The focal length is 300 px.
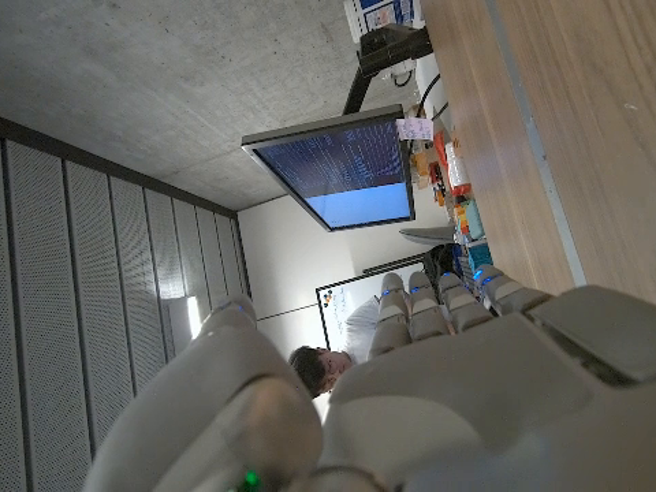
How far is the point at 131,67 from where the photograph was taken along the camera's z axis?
126.6 cm

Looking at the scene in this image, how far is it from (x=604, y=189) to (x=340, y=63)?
145.4 cm

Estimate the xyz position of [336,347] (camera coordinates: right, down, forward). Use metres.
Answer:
(0.073, 0.647, 2.065)

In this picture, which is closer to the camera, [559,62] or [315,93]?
[559,62]

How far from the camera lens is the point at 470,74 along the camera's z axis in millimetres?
364

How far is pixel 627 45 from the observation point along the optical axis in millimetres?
129

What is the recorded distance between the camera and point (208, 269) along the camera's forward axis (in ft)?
7.290

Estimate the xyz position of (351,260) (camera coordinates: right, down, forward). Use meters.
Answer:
(0.203, 0.107, 2.379)

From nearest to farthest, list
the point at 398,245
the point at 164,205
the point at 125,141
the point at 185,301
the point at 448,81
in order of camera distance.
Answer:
the point at 448,81, the point at 125,141, the point at 185,301, the point at 164,205, the point at 398,245

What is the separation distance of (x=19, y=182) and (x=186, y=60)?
0.806 metres

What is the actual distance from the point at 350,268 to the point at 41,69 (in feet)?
5.887

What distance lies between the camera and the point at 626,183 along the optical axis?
14.6 centimetres

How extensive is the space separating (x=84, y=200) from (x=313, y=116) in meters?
1.169

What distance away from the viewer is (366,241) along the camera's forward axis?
2346 mm

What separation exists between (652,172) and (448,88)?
0.418m

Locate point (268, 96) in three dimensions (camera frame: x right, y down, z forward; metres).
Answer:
(-0.271, -0.656, 1.535)

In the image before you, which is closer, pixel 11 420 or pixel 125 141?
pixel 11 420

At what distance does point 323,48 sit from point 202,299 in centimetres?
155.7

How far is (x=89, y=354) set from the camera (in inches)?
56.07

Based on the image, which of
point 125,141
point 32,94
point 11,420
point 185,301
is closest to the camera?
point 11,420

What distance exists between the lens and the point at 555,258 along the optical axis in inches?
9.75

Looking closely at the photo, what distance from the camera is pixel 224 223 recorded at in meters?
2.548

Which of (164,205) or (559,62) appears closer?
(559,62)
